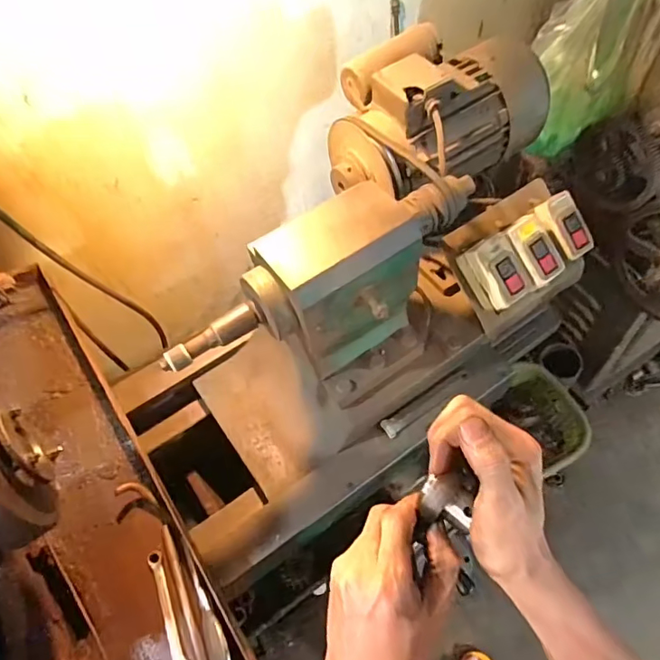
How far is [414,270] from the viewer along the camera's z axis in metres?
0.56

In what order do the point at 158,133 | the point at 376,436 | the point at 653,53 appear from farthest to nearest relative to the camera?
the point at 158,133 > the point at 653,53 > the point at 376,436

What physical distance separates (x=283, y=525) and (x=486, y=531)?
0.36 metres

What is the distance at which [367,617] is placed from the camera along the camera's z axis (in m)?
0.28

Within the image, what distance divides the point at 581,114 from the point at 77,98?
0.88 meters

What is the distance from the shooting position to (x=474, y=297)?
638 millimetres

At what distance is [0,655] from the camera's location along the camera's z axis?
513mm

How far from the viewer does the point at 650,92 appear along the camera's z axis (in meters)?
0.88

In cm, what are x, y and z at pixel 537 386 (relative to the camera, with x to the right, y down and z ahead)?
(51.4, 14.1, 122.8)

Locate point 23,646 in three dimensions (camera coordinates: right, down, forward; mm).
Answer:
(-325, 338, 528)

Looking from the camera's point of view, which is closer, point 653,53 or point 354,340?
point 354,340

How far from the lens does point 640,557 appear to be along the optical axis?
1.18 meters

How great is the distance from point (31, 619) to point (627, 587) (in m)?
1.27

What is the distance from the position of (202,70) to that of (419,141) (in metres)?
0.54

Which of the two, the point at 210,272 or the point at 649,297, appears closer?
the point at 649,297

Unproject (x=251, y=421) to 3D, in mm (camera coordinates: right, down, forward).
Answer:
(-105, 125, 678)

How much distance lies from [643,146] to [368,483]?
30.06 inches

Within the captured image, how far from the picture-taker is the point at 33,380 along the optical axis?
0.71 metres

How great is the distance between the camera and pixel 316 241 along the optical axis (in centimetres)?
49.5

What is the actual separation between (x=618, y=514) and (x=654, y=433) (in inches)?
9.57

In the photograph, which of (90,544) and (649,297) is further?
(649,297)

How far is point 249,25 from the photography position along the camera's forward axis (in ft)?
3.16

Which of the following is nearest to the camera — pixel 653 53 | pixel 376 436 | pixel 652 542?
pixel 376 436
